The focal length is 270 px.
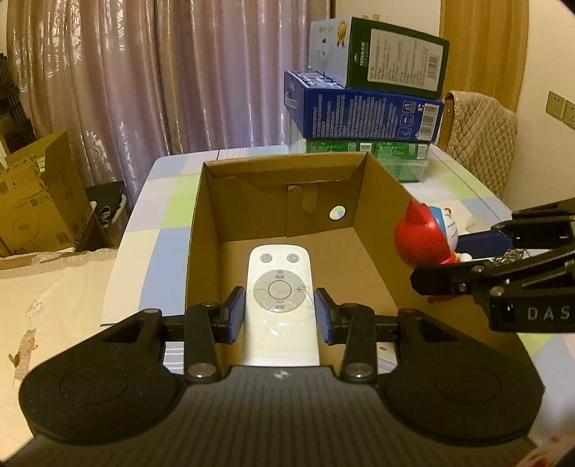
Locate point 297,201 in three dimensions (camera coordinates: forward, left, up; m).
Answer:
(0.355, -0.020, 0.035)

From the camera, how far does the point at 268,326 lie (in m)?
0.137

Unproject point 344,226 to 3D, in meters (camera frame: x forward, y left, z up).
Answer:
(0.404, -0.096, 0.002)

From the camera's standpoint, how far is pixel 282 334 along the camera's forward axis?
0.134 metres

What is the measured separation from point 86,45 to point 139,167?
0.821m

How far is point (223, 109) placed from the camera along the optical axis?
1.307 meters

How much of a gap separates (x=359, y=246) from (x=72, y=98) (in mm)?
1599

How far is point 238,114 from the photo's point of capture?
52.57 inches

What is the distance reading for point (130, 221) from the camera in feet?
1.370

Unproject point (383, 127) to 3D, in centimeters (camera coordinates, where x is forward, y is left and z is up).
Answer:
(43.6, -18.3, 18.1)

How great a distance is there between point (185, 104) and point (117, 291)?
1199mm

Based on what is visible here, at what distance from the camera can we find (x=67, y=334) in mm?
489

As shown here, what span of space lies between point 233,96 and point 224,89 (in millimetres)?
61

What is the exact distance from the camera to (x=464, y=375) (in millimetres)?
48

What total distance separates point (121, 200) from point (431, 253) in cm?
156.8

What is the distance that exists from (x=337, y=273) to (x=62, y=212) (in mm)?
960

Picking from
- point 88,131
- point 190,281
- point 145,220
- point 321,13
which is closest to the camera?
point 190,281

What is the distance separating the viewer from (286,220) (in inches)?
14.68

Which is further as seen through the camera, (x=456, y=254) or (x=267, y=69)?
(x=267, y=69)

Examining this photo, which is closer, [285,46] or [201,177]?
[201,177]

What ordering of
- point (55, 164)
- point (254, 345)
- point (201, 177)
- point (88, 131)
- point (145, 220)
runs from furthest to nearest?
point (88, 131), point (55, 164), point (145, 220), point (201, 177), point (254, 345)

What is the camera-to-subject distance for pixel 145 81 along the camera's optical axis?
111.0 cm

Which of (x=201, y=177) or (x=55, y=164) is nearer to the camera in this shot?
(x=201, y=177)
